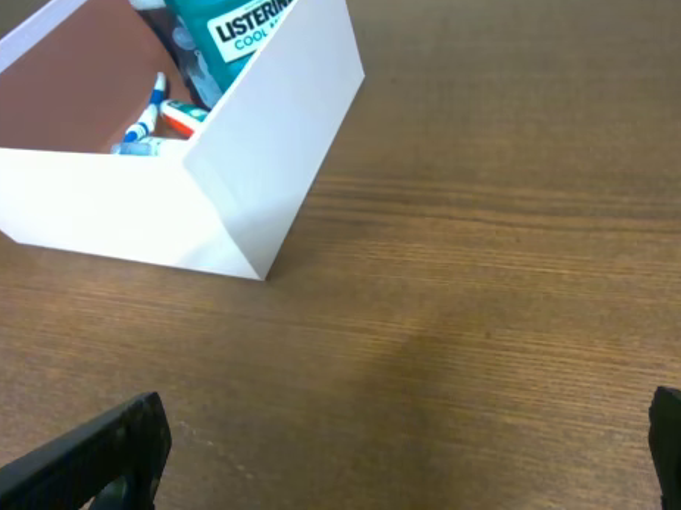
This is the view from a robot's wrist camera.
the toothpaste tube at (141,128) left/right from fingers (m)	left 0.178
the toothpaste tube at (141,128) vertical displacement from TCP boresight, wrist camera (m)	up 0.008
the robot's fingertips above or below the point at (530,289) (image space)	below
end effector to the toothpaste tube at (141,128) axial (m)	0.257
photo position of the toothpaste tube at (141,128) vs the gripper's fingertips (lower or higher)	higher
